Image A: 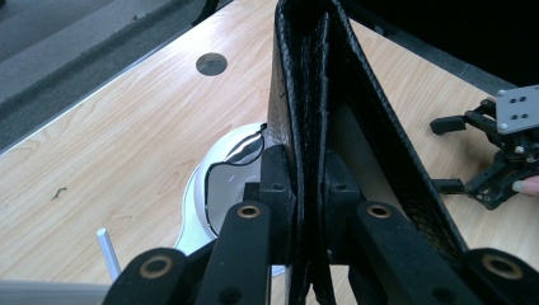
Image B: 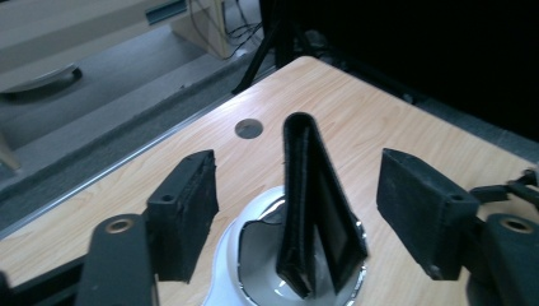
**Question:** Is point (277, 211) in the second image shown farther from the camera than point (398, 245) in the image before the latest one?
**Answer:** yes

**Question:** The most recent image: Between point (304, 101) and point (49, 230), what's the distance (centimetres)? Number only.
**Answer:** 44.2

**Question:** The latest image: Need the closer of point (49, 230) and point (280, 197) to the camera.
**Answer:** point (280, 197)

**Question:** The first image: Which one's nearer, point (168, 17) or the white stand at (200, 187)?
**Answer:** white stand at (200, 187)

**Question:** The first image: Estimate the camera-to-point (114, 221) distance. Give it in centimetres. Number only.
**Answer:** 31.8

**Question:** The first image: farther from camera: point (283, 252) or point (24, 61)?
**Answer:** point (24, 61)

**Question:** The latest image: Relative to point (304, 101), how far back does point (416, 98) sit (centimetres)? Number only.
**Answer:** 84.2

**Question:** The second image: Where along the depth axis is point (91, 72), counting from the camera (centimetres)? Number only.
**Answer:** 159.5

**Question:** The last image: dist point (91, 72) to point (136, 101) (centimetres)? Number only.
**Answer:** 44.2

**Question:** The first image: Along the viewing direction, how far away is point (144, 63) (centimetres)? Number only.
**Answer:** 42.8

